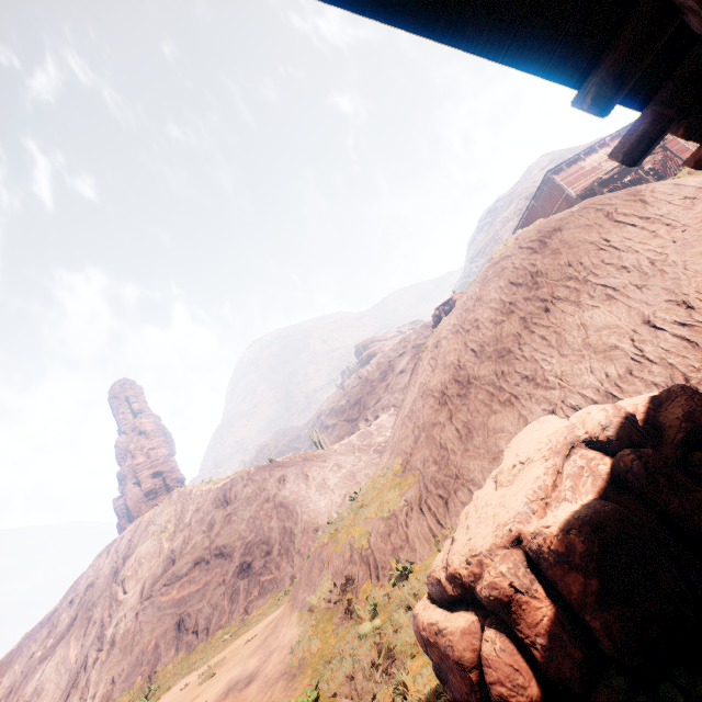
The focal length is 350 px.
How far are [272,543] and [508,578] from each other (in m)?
25.2

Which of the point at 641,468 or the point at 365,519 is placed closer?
the point at 641,468

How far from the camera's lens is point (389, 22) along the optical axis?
0.86m

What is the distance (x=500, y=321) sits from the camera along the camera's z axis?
1413 centimetres

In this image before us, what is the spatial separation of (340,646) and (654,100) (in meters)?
10.7

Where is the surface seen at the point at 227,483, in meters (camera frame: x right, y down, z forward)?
(-11.01, 11.80, 31.33)

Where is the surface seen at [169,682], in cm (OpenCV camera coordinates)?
(-914, 1671, 1767)

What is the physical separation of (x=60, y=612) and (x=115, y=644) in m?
23.7

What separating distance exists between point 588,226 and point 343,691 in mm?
14694

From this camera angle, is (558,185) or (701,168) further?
(558,185)

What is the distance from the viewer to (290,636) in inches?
457

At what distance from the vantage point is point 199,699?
11773mm

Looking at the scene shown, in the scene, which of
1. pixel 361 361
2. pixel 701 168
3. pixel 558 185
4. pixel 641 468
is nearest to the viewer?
pixel 701 168

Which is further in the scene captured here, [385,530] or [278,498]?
[278,498]

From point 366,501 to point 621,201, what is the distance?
1457cm

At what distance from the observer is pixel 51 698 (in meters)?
28.1

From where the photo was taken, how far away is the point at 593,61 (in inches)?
57.2

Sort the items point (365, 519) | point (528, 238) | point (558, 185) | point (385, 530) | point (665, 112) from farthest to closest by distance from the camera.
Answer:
1. point (558, 185)
2. point (528, 238)
3. point (365, 519)
4. point (385, 530)
5. point (665, 112)

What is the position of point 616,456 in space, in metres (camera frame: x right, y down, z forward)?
(3.16, 1.26, 4.16)

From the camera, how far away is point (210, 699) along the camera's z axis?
11086 mm

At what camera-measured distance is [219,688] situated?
11508 millimetres

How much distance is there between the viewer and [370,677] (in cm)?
575

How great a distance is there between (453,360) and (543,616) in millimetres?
12957
